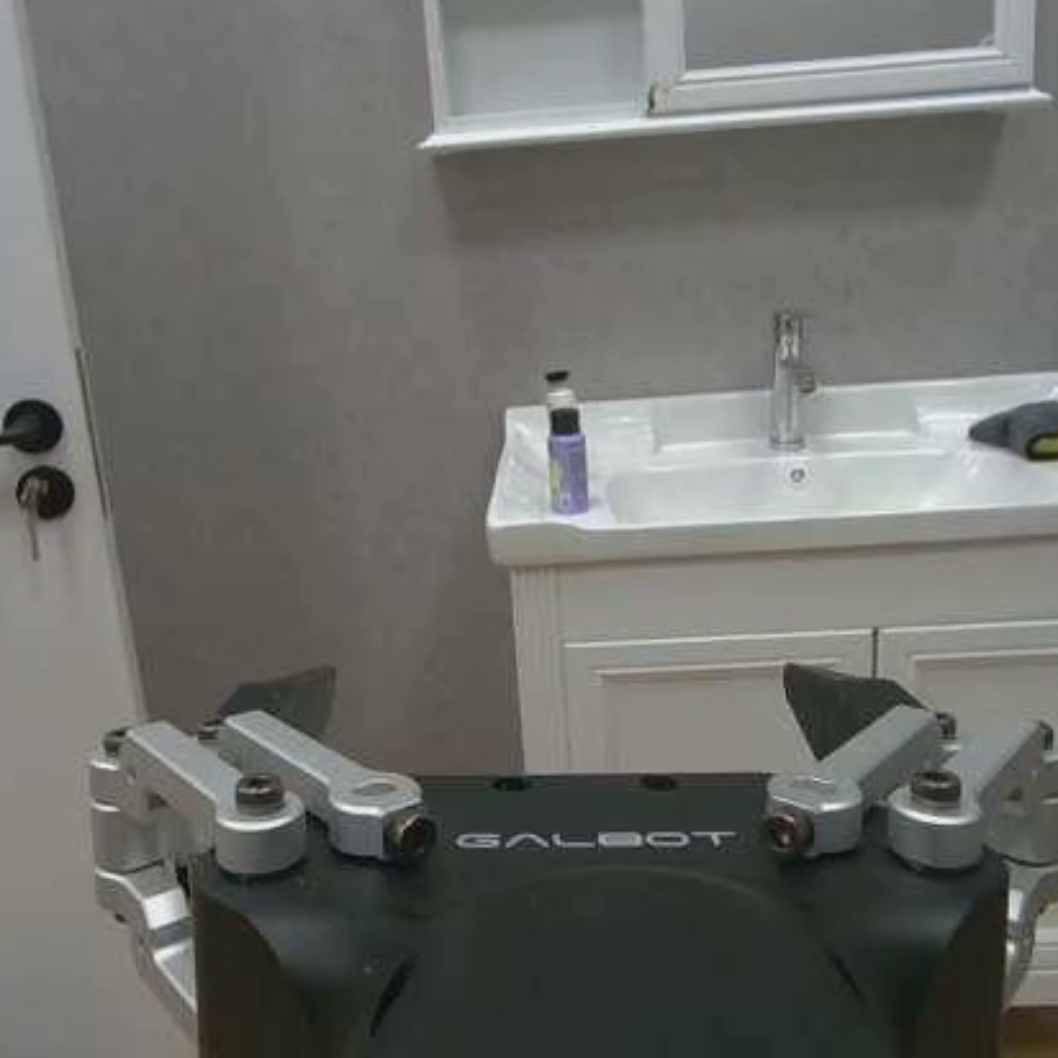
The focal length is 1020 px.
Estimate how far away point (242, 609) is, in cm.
160.7
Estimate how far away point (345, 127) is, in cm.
141.3
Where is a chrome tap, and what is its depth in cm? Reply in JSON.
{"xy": [794, 378], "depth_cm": 138.7}
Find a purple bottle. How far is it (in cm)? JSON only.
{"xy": [566, 448], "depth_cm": 116.5}
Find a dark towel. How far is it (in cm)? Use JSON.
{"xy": [1046, 430], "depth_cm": 125.2}
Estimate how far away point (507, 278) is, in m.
1.455
